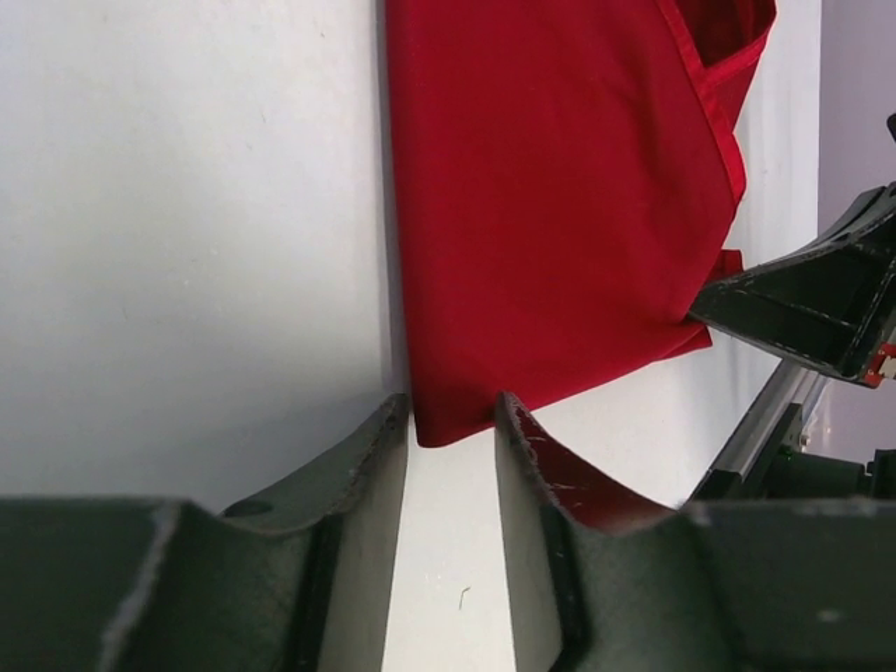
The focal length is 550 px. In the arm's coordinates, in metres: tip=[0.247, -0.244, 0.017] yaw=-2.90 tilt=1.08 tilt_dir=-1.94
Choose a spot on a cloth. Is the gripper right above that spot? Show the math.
Cloth: pixel (570, 181)
Going straight down, the gripper lands at: (424, 401)
Error right in the picture ≈ 0.074 m
Error up in the picture ≈ 0.072 m
Picture right, in the arm's axes = (cos(yaw), sin(yaw)) = (cos(-2.90), sin(-2.90)) = (-0.971, -0.239)
Picture up, in the arm's axes = (-sin(yaw), cos(yaw)) = (0.239, -0.971)
Move = error right · picture right + error up · picture up = 0.074 · (-0.971, -0.239) + 0.072 · (0.239, -0.971) = (-0.055, -0.088) m
Target = tip + move = (0.247, -0.244) + (-0.055, -0.088) = (0.192, -0.332) m
Distance to move = √((-0.055)² + (-0.088)²) = 0.104 m
Lined up (within 0.02 m)? 0.104 ≥ 0.02, so no
